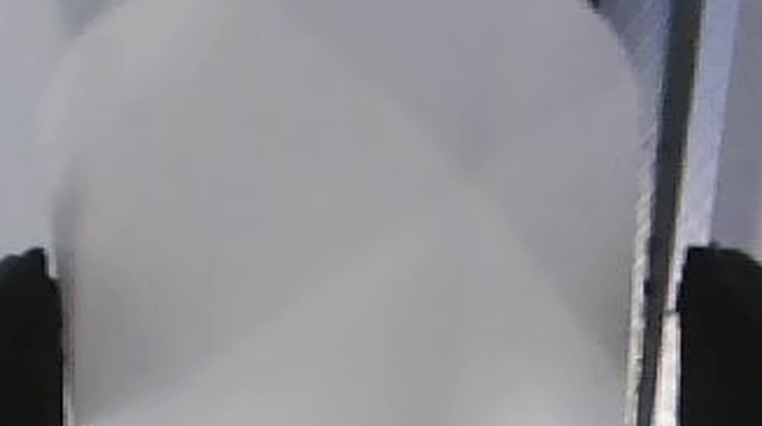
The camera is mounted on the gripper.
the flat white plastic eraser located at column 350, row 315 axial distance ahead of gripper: 5 mm
